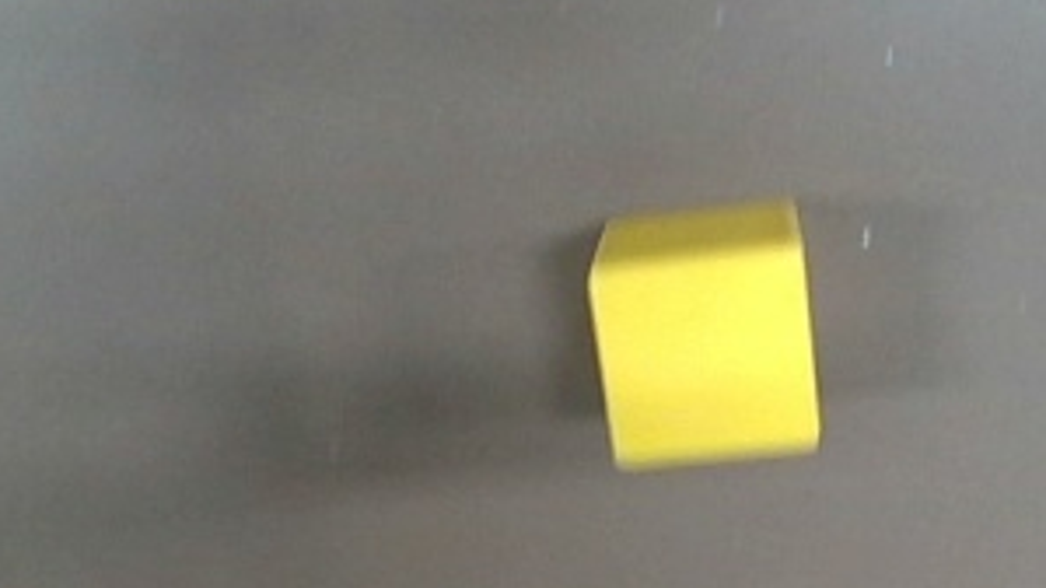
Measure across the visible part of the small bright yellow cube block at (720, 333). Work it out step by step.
True size ≈ 5.1 cm
Edges: (598, 346), (810, 325)
Size in pixels = sqrt((810 - 598)^2 + (346 - 325)^2) = 213 px
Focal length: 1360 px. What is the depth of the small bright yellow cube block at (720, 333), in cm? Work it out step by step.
Distance = focal length * true size / size in pixels = 1360 * 5.1 / 213 = 32.6 cm
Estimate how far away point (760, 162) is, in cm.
35.1
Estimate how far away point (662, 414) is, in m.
0.333
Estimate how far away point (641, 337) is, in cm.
32.7
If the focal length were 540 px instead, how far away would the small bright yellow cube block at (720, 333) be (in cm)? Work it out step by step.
Distance = focal length * true size / size in pixels = 540 * 5.1 / 213 = 12.9 cm
